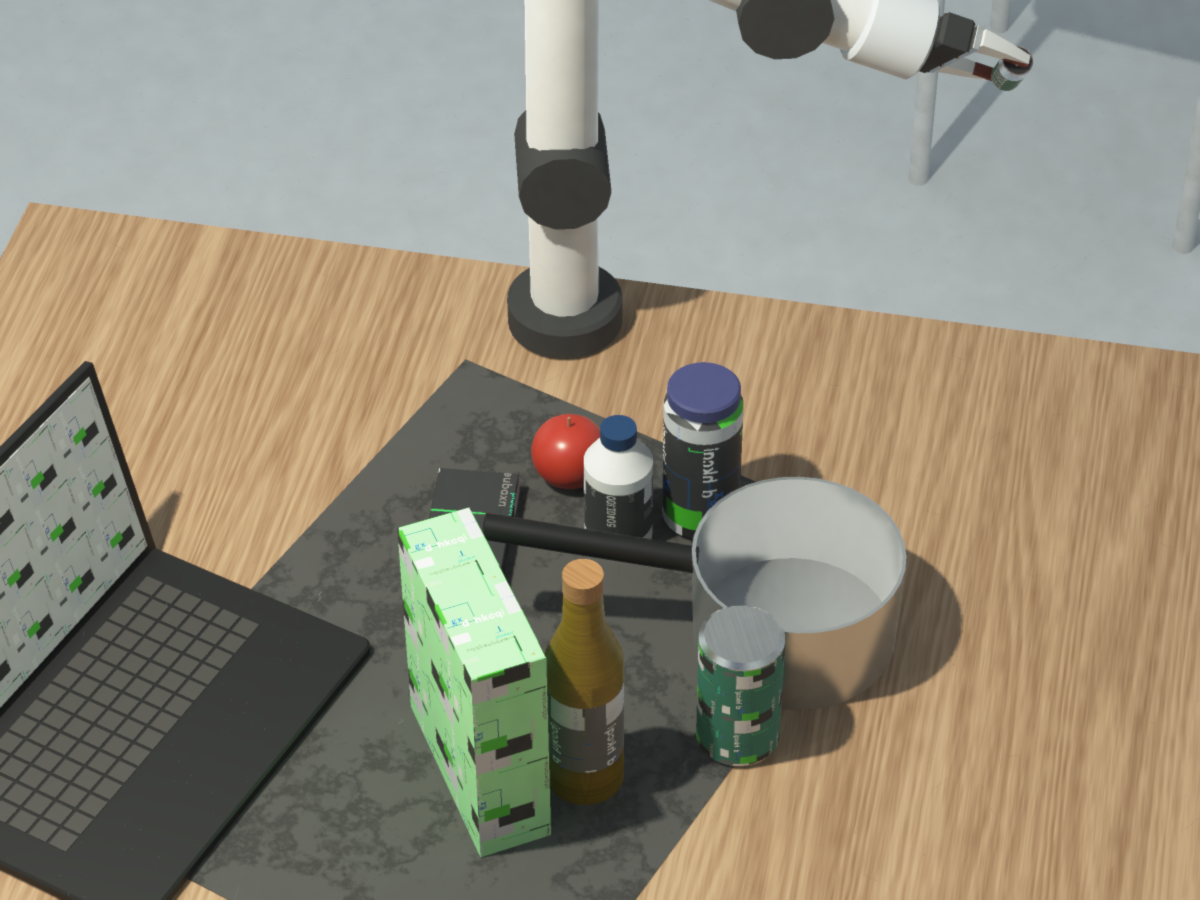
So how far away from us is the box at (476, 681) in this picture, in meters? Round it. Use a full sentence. The image puts the box at (476, 681) at a depth of 2.1 metres.
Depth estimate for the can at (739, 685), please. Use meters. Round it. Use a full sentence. From the lens, the can at (739, 685) is about 2.3 metres away.
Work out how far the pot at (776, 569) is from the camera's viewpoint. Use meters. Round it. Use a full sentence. The distance from the camera to the pot at (776, 569) is 2.5 metres.
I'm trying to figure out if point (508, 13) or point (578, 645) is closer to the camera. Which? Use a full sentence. Between point (508, 13) and point (578, 645), the one that comes first in depth is point (578, 645).
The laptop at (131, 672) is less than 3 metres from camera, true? Yes
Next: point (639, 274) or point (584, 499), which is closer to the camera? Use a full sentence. Of point (639, 274) and point (584, 499), the one in front from the camera's view is point (584, 499).
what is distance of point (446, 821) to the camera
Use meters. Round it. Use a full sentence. In this image, the depth of point (446, 821) is roughly 2.3 metres.
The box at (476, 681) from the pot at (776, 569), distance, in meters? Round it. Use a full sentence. The direct distance between the box at (476, 681) and the pot at (776, 569) works out to 0.4 metres.
